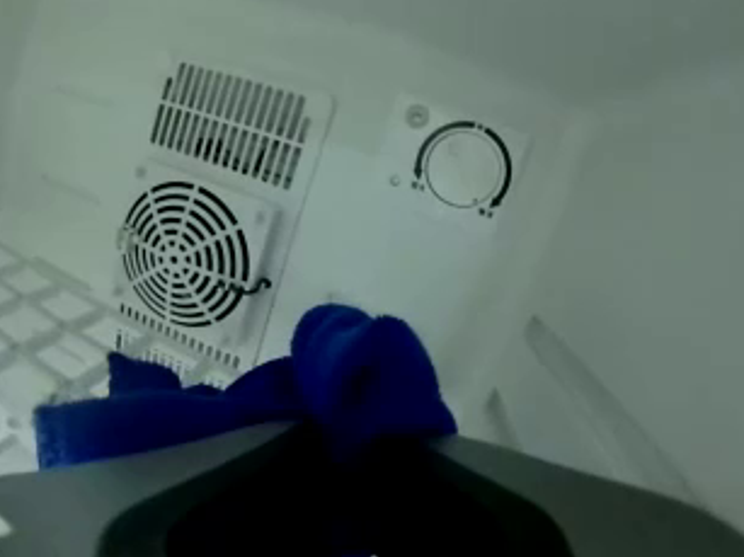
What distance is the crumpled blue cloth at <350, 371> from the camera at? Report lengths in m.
About 0.099 m

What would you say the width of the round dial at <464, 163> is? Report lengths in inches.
About 1.6 in

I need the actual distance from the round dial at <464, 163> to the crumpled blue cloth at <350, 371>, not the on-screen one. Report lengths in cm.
About 11.4 cm

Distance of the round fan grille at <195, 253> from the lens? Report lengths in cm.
About 18.1 cm

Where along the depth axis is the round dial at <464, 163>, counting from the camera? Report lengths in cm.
About 16.7 cm

